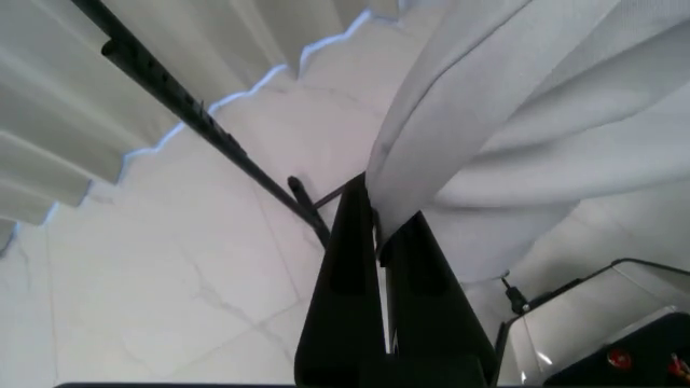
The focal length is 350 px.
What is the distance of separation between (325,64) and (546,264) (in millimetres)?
968

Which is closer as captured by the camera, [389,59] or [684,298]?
[684,298]

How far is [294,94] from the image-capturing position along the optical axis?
1.267m

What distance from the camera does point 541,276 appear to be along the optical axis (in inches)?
33.88

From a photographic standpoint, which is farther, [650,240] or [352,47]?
[352,47]

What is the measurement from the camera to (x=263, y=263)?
104.9 centimetres

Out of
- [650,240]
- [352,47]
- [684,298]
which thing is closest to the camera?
[684,298]

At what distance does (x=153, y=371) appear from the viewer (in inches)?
39.51

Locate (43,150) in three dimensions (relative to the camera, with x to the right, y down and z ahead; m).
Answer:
(-0.933, -0.143, 1.081)

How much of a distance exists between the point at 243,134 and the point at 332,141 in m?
0.342

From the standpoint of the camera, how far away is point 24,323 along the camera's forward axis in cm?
117.3

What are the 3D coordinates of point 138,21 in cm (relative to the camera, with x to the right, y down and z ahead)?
(-58.0, -49.8, 98.5)

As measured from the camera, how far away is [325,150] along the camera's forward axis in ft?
3.759

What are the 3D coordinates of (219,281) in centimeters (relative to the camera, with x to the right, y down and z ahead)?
(-37.4, 26.1, 106.2)

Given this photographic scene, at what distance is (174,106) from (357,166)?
2.257ft

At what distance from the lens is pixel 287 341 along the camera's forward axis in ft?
3.109

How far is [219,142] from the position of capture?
559 mm

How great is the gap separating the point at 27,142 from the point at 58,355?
2.191ft

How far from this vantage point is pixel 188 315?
3.428 ft

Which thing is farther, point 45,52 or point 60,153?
point 60,153

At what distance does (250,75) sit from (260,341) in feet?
2.994

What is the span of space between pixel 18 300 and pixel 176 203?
0.654 m

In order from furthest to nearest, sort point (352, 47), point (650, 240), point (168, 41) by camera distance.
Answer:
point (352, 47), point (168, 41), point (650, 240)
